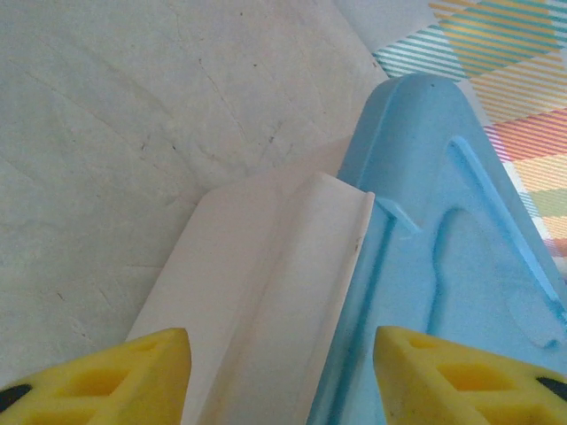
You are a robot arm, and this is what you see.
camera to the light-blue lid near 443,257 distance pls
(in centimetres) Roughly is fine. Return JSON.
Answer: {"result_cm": 13}
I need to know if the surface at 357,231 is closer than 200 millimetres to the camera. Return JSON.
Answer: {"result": true}
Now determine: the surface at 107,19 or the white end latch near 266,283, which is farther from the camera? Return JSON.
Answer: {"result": "surface at 107,19"}
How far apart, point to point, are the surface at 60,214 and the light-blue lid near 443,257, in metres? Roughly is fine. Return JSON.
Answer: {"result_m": 0.20}
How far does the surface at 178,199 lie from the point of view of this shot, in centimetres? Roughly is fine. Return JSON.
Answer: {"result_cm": 25}
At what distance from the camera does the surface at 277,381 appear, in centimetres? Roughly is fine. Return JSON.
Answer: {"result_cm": 8}
